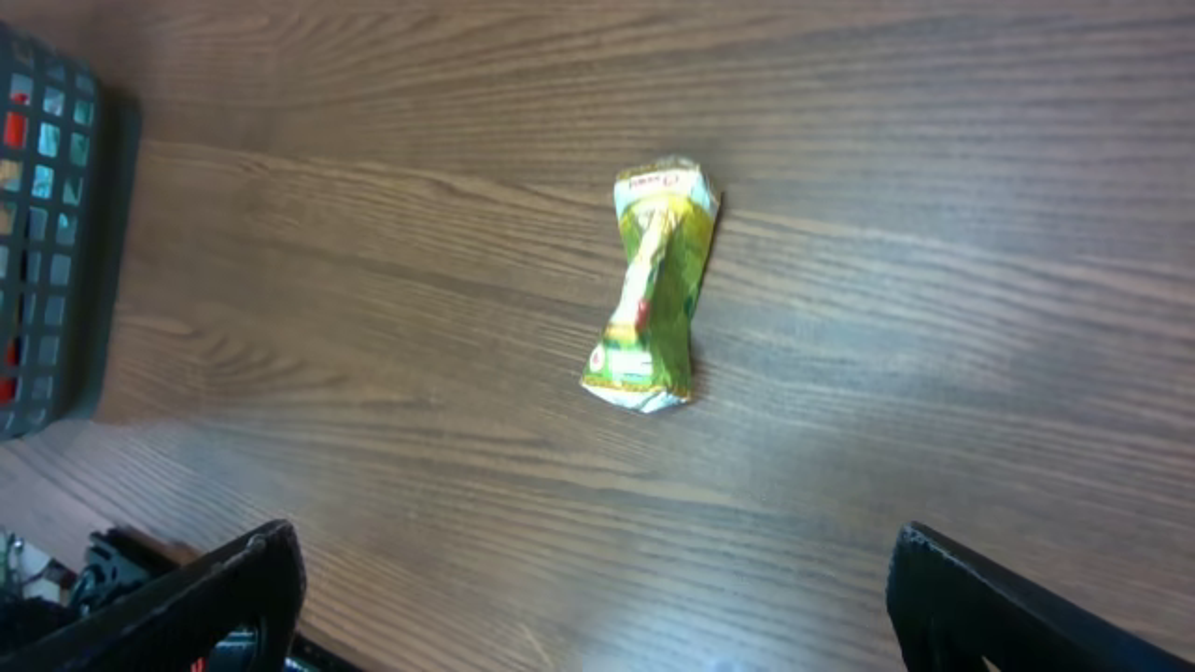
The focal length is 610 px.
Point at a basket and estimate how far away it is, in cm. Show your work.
Position in the image: (71, 122)
Endpoints: (70, 58), (70, 415)
Size in the image = 415 - 58 = 357 px
Physical size: about 32.4 cm
Depth = focal length * physical size / size in the image = 610 * 32.4 / 357 = 55.4 cm
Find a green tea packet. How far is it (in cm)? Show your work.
Position in the image: (637, 374)
Endpoints: (632, 408), (676, 158)
Size in the image = sqrt((676 - 632)^2 + (408 - 158)^2) = 254 px
Physical size: about 13.7 cm
Depth = focal length * physical size / size in the image = 610 * 13.7 / 254 = 32.9 cm
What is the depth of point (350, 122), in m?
0.483
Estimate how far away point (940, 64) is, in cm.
32.1
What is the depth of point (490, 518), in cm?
40.7
